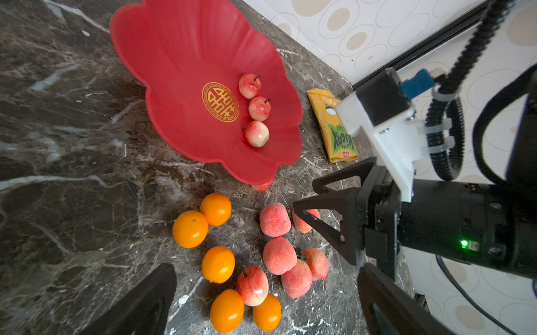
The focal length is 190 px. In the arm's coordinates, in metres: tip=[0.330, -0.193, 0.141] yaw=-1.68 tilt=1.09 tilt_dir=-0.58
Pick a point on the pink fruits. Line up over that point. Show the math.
Pink fruits: pixel (279, 255)
Where the gripper would land: (180, 268)
Error right in the picture ≈ 0.102 m
Error up in the picture ≈ 0.012 m
Picture right, in the arm's axes = (cos(yaw), sin(yaw)) = (cos(-1.68), sin(-1.68)) = (-0.109, -0.994)
Picture up, in the arm's axes = (-sin(yaw), cos(yaw)) = (0.994, -0.109)
Move = error right × picture right + error up × picture up = 0.102 × (-0.109, -0.994) + 0.012 × (0.994, -0.109) = (0.001, -0.103) m
New position = tip + move = (0.330, -0.193) + (0.001, -0.103) = (0.331, -0.296) m
Distance to move = √(0.001² + (-0.103)²) = 0.103 m
Lined up to begin with (within 0.02 m)? 0.103 ≥ 0.02, so no
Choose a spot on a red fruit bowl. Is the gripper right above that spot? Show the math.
Red fruit bowl: pixel (174, 57)
Where the gripper would land: (180, 268)
Error right in the picture ≈ -0.055 m
Error up in the picture ≈ 0.225 m
Picture right, in the arm's axes = (cos(yaw), sin(yaw)) = (cos(-1.68), sin(-1.68)) = (-0.109, -0.994)
Picture up, in the arm's axes = (-sin(yaw), cos(yaw)) = (0.994, -0.109)
Move = error right × picture right + error up × picture up = -0.055 × (-0.109, -0.994) + 0.225 × (0.994, -0.109) = (0.230, 0.030) m
New position = tip + move = (0.330, -0.193) + (0.230, 0.030) = (0.560, -0.163) m
Distance to move = √(0.230² + 0.030²) = 0.232 m
Lined up (within 0.02 m)? 0.232 ≥ 0.02, so no
